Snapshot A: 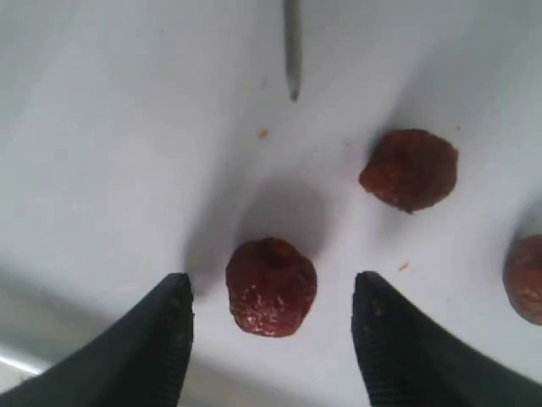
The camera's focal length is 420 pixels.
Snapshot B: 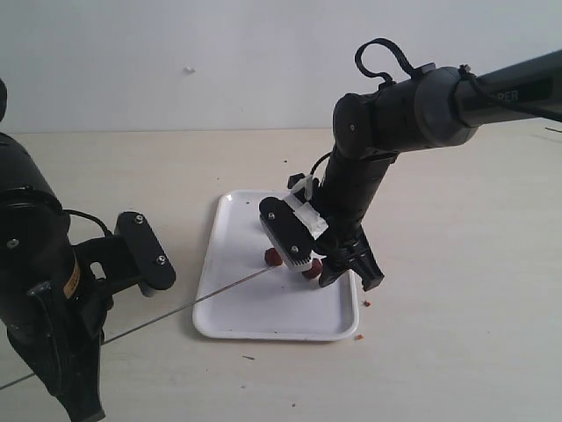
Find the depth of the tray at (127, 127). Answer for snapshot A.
4.5 inches

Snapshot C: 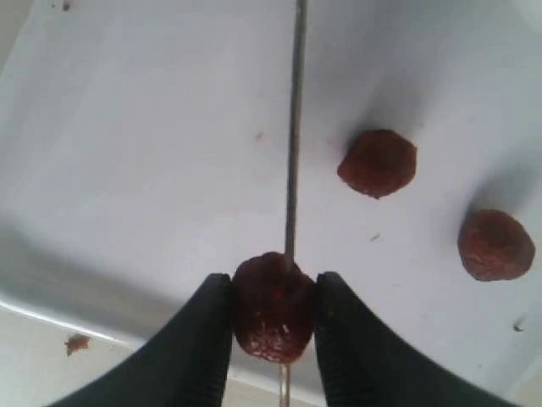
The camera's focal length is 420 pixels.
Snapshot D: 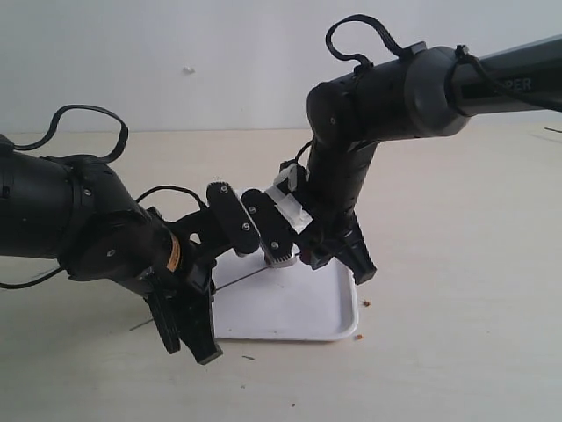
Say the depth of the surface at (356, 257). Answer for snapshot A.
5.4 inches

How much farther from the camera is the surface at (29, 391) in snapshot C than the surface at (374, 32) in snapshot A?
1.7 inches

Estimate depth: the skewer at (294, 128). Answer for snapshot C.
5.9 inches

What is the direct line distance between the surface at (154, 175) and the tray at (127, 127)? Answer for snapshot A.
0.6 inches

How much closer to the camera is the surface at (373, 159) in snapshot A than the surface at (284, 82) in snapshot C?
0.8 inches

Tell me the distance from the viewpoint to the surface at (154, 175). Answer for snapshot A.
4.7 inches

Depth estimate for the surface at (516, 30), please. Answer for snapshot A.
5.1 inches

